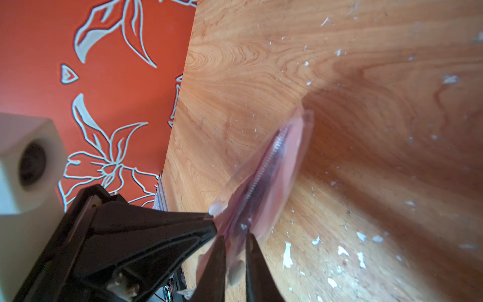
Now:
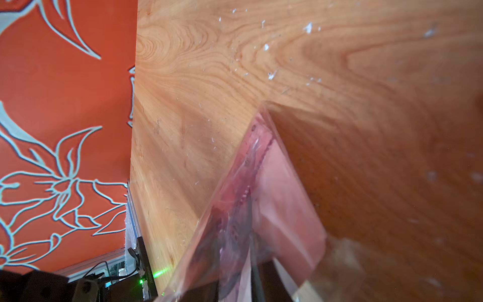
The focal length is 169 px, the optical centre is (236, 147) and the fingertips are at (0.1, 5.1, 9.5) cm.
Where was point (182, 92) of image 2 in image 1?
[230, 95]
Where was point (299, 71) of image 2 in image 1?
[330, 80]
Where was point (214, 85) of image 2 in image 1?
[260, 89]
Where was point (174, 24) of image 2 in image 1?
[228, 44]
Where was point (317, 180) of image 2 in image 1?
[338, 150]
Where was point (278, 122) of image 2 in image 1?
[312, 113]
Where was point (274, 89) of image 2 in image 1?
[310, 91]
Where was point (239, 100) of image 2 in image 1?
[282, 99]
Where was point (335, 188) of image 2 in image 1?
[351, 154]
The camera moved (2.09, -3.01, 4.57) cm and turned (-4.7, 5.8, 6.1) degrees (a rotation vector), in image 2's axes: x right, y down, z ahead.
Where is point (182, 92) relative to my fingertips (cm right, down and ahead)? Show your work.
Same point in image 1: (230, 95)
Lens distortion: small
Without the rotation = (230, 95) rotated by (4.7, -5.8, -6.1) degrees = (206, 81)
Parallax in x = 206 - 182 = 24 px
Pixels from centre = 206 - 236 = -30 px
Depth = (focal length * move right - pixels from centre * move ahead) / parallax = (169 * 2.09 - (-30) * 4.57) / 24 = (353.21 - (-137.1)) / 24 = 490.31 / 24 = 20.4 cm
Right of the camera ~ -6.4 cm
Down from the camera ~ -6.2 cm
From the fingertips = (right, down, depth) - fingertips = (-6.4, -6.2, 20.4) - (0.1, 5.1, 9.5) = (-6.5, -11.3, 10.9) cm
If I closed now, would that point be between the fingertips? no
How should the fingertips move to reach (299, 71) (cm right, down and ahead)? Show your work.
Same point in image 1: (330, 80)
Lens distortion: small, but non-square pixels can throw off triangulation
Depth ~ 8.8 cm
Right of the camera ~ 3.3 cm
Down from the camera ~ -3.7 cm
From the fingertips = (right, down, depth) - fingertips = (3.3, -3.7, 8.8) - (0.1, 5.1, 9.5) = (3.2, -8.8, -0.7) cm
If I closed now, would that point be between the fingertips? no
